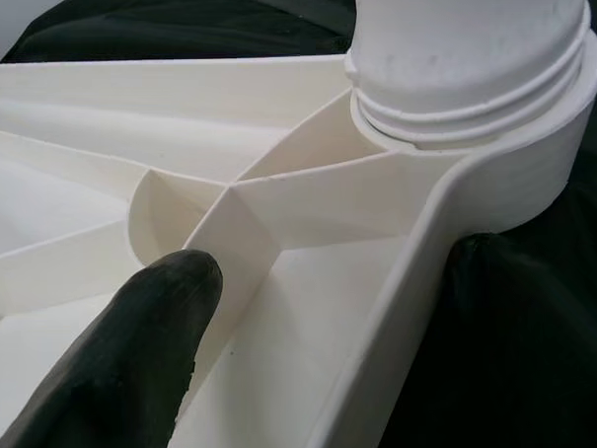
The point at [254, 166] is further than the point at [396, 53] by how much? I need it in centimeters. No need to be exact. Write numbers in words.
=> Five centimetres.
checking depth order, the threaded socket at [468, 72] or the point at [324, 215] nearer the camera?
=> The threaded socket at [468, 72].
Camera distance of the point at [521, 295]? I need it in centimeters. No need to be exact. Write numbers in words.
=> Seven centimetres.
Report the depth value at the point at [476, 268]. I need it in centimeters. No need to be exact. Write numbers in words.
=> Eight centimetres.
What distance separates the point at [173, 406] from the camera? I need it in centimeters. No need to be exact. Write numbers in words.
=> Seven centimetres.
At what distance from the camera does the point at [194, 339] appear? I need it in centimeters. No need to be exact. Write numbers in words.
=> Eight centimetres.
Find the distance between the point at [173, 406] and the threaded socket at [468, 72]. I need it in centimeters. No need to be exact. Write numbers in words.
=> Eight centimetres.
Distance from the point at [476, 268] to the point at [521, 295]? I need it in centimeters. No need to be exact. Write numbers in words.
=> One centimetre.
